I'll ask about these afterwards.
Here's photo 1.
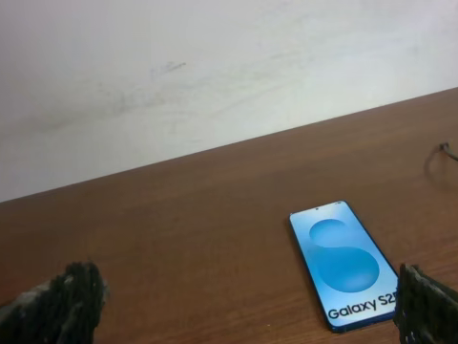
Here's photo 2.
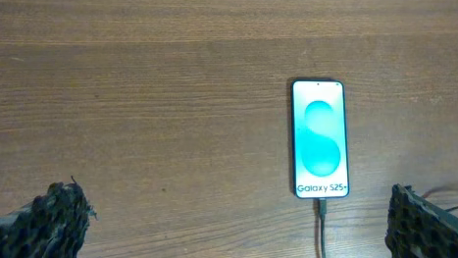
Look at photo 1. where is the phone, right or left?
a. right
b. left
a
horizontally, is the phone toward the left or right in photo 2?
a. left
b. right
b
